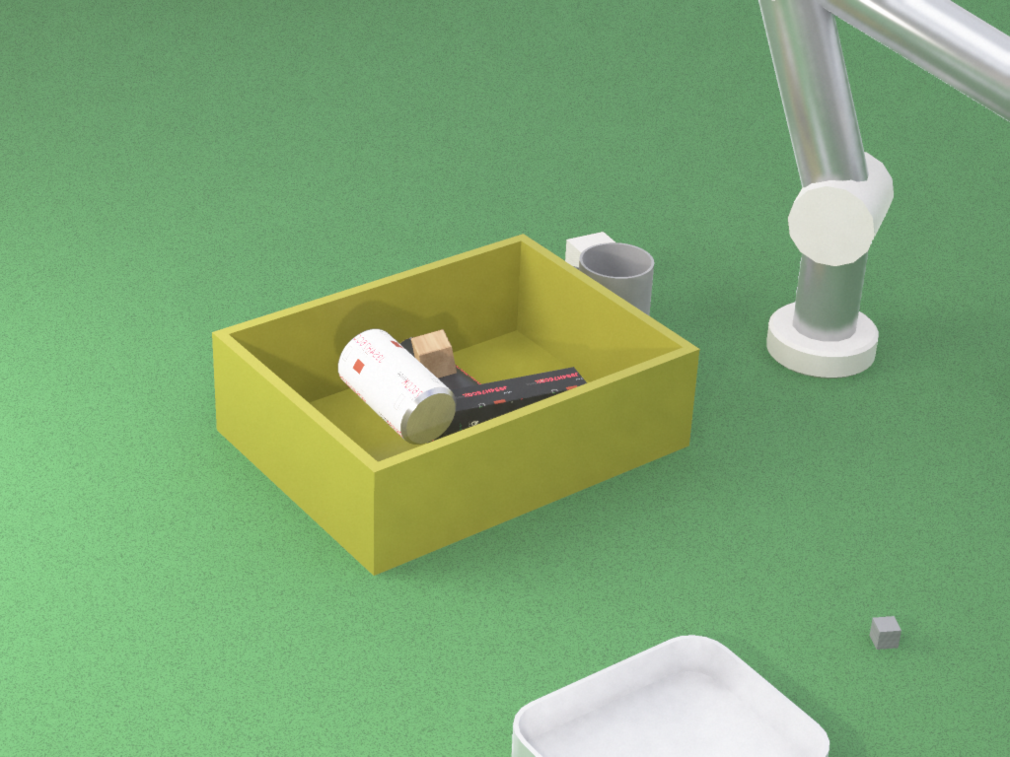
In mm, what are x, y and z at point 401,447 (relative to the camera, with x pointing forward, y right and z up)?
(2013, -108, -72)

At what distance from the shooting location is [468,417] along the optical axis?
76.15 inches

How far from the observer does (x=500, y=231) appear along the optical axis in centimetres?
243.8

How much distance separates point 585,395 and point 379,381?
0.204 metres

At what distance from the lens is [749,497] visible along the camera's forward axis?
196.5 cm

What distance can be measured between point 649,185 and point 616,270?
0.361m

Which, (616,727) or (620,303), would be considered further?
(620,303)

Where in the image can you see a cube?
(435, 353)

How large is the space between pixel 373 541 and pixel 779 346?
0.598 metres

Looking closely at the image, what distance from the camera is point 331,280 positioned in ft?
7.591

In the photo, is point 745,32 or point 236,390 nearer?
point 236,390

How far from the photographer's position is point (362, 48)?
2.925 metres

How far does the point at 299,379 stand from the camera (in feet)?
6.739

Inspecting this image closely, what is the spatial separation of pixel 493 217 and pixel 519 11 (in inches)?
28.39

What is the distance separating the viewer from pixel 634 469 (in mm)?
1999

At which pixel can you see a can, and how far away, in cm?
[396, 386], 187.6 cm

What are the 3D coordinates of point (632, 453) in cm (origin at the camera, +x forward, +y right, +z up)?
(198.8, 13.2, -7.8)

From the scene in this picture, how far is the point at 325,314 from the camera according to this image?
203.5 cm

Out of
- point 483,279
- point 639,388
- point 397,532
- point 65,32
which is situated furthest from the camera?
point 65,32
